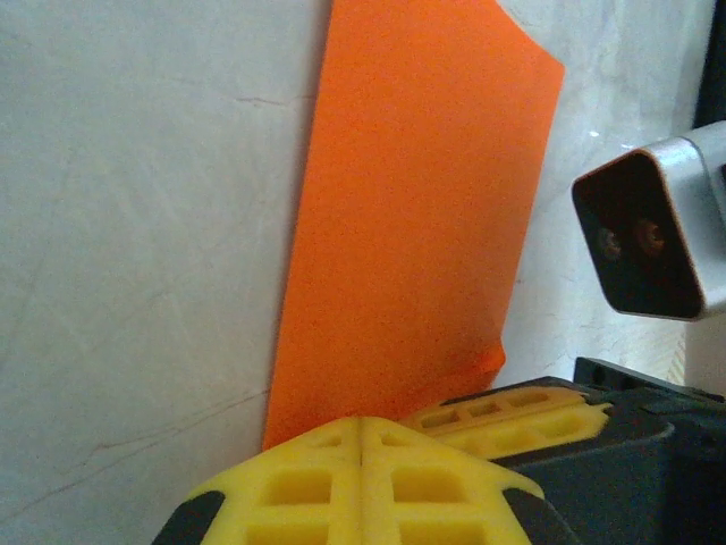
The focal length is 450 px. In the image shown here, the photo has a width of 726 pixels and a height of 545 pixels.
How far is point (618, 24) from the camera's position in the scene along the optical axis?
162 mm

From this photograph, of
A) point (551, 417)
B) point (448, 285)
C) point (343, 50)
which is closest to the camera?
point (343, 50)

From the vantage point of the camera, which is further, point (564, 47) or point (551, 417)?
point (564, 47)

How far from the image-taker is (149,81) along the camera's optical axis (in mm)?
59

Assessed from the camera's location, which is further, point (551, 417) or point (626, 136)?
point (626, 136)

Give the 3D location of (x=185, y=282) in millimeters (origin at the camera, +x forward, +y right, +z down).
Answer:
(70, -27, 1)

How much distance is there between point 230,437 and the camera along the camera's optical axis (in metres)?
0.08

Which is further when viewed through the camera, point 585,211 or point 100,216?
point 585,211

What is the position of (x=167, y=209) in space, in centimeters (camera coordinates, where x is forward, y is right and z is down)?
(6.5, -2.8, -0.9)

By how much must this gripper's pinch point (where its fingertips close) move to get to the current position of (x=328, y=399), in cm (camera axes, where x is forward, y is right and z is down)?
(0.8, -0.7, -0.7)

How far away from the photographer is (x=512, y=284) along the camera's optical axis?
15.3 centimetres

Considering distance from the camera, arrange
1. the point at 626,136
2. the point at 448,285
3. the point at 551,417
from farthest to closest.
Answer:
1. the point at 626,136
2. the point at 448,285
3. the point at 551,417

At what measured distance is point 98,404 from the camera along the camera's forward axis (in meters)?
0.07

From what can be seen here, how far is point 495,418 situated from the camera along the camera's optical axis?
0.11 meters

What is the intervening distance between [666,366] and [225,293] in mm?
585

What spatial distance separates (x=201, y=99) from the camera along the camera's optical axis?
0.06m

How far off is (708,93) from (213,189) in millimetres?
330

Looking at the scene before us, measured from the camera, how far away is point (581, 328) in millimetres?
227

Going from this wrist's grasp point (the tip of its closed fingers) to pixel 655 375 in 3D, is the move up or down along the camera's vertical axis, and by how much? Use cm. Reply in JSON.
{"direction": "down", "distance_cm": 7.1}

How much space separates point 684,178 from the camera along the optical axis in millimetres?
96

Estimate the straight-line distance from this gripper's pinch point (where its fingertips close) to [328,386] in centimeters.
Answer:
1.4

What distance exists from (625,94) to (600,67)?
0.04 meters

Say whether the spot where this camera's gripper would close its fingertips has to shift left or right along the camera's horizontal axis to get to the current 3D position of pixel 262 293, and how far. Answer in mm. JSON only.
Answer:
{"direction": "left", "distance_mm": 18}

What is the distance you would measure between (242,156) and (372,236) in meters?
0.04

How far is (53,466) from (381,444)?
1.96 inches

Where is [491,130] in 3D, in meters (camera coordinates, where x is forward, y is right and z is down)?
(0.119, 0.036, -0.039)

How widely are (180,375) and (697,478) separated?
102 mm
